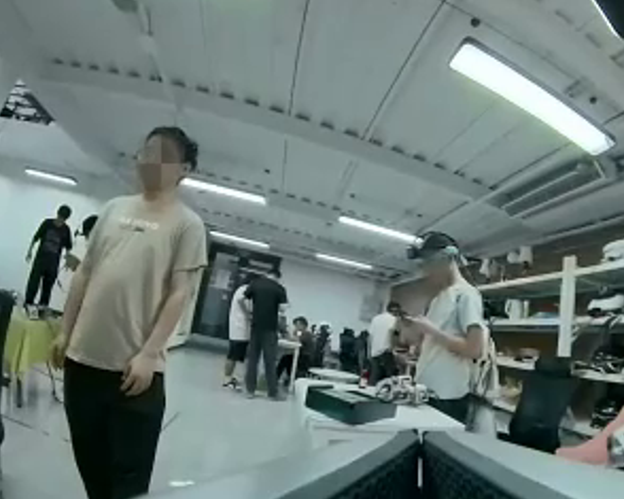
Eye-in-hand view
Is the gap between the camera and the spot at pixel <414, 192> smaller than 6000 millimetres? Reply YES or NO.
YES
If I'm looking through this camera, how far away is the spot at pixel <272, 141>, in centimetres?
~397.6 centimetres
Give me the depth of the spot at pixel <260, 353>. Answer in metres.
~4.798 metres
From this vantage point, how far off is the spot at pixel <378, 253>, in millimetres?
~5635 millimetres
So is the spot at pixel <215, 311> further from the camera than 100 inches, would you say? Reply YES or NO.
YES
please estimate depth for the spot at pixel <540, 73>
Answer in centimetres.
~178.0 centimetres
